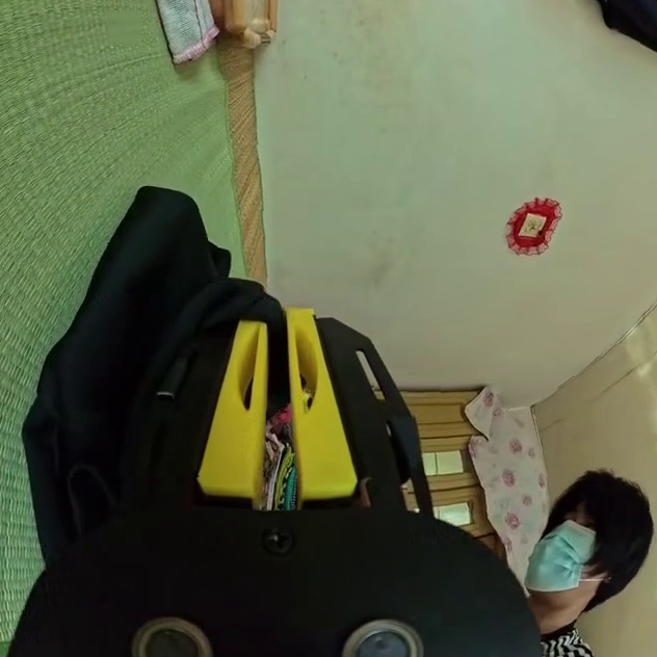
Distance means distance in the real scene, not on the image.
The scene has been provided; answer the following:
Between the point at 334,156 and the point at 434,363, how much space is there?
1.528 m

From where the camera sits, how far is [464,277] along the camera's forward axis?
4.258 ft

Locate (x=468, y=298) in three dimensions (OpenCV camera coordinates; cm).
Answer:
(71.8, -14.5, 142.2)

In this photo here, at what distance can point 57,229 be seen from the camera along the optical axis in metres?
0.144

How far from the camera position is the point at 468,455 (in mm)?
2071

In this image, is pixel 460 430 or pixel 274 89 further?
pixel 460 430

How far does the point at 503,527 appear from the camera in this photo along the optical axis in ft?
5.468

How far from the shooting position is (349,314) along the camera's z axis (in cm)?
154.4

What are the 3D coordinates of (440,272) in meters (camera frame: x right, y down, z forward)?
(0.511, -0.245, 1.279)

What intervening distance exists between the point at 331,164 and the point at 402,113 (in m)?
0.285

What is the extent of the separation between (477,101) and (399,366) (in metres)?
1.614

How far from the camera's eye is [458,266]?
124.8cm

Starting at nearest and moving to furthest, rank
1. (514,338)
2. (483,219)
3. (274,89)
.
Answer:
1. (274,89)
2. (483,219)
3. (514,338)

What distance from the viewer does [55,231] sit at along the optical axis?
0.143 metres

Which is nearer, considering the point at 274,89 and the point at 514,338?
the point at 274,89

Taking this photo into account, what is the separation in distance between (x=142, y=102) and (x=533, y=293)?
5.694 ft

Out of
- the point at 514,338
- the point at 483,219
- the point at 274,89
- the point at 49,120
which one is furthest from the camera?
the point at 514,338

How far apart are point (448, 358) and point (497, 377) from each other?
630 millimetres

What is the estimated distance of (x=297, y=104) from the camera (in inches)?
27.94

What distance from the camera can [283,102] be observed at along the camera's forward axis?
70.2cm

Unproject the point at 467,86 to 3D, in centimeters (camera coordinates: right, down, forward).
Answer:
(44.8, -69.8, 64.8)

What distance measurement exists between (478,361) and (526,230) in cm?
110.7

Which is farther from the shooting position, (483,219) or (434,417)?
(434,417)
